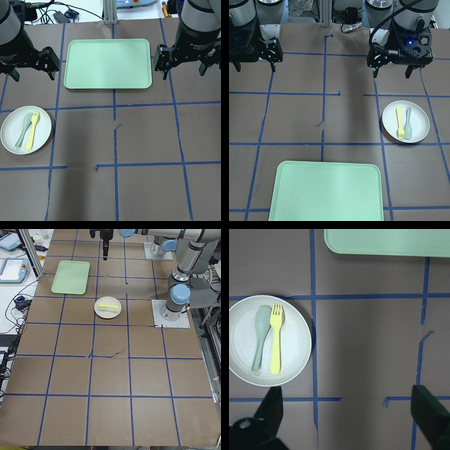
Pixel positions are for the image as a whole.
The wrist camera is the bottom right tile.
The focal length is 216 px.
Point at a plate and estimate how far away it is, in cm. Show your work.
Location: (234, 344)
Edge pixels: (265, 295), (265, 386)
Apparent size = 386 - 295 = 91 px
Real size ≈ 20.5 cm
Depth = focal length * real size / apparent size = 216 * 20.5 / 91 = 48.7 cm
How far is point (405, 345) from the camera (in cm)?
48.5
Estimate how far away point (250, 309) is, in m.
0.471
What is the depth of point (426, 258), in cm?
44.8
